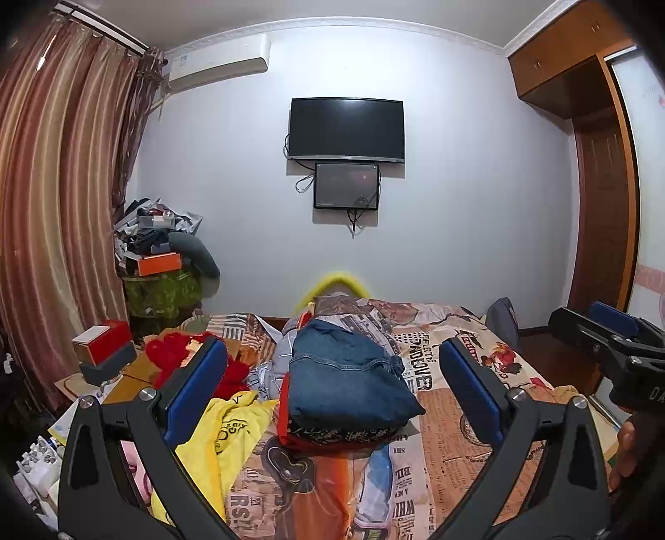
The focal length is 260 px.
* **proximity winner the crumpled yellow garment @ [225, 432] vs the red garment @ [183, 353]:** The crumpled yellow garment
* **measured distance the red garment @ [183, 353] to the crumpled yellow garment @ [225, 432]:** 0.27m
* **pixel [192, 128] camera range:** 1.47m
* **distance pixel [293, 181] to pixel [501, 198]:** 1.47m
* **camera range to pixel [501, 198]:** 1.50m
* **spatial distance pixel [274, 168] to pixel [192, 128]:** 0.78m
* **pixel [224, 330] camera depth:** 1.02m
